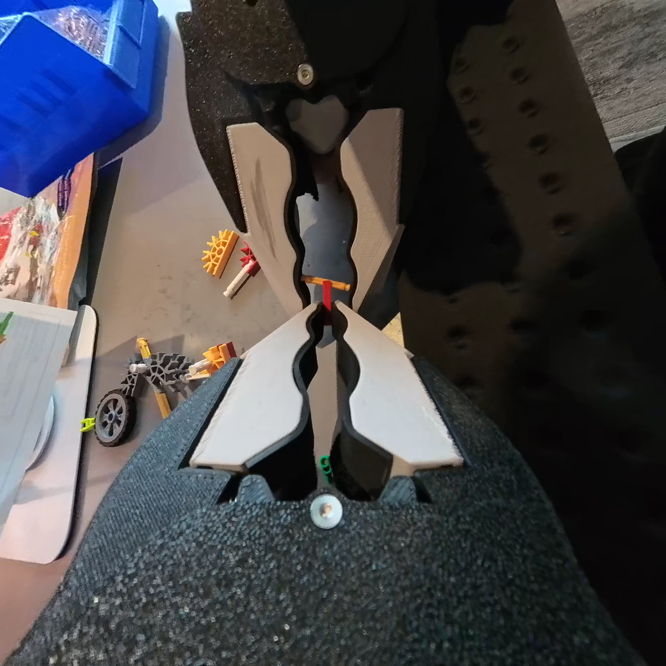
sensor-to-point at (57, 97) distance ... 28.8 centimetres
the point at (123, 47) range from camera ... 28.6 centimetres
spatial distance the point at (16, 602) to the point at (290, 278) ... 36.9 centimetres
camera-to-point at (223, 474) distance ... 6.2 centimetres
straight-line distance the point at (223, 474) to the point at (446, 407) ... 5.8 centimetres
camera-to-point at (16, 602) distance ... 23.7 centimetres
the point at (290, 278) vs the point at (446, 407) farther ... The point at (290, 278)
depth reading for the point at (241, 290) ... 21.1 centimetres
